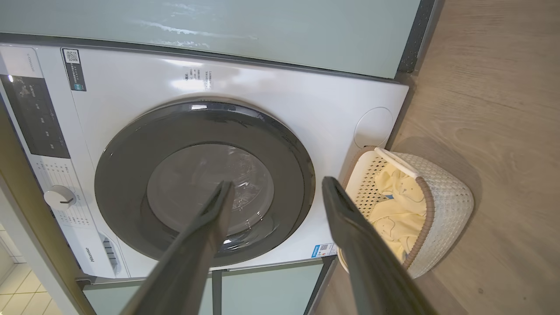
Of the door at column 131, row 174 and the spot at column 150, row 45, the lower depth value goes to the spot at column 150, row 45.
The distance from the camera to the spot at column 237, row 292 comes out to 73.0 cm.
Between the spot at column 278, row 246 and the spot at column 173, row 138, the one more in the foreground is the spot at column 173, row 138.
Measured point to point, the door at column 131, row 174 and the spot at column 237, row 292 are 54.8 cm apart.
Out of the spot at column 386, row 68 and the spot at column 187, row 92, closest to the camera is the spot at column 187, row 92.
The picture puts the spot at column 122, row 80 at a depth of 35.5 cm.
